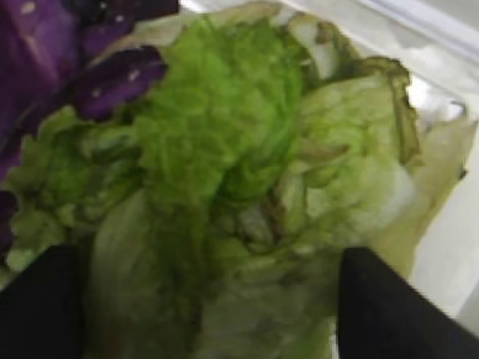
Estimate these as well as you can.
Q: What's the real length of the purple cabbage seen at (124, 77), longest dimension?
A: around 2.0 centimeters
